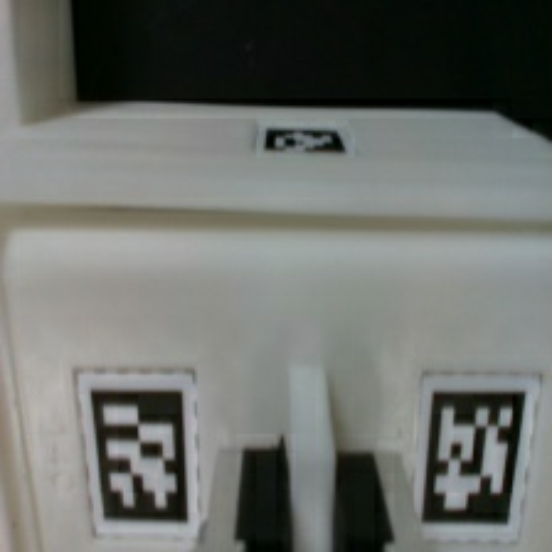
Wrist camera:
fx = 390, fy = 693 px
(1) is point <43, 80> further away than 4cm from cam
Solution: Yep
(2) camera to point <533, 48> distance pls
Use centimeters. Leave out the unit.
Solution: 12.4
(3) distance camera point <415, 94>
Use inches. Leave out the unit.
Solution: 5.0
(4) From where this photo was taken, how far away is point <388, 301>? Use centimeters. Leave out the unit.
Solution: 8.3
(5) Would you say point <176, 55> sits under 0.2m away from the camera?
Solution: Yep
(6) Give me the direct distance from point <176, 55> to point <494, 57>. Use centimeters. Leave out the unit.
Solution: 10.1
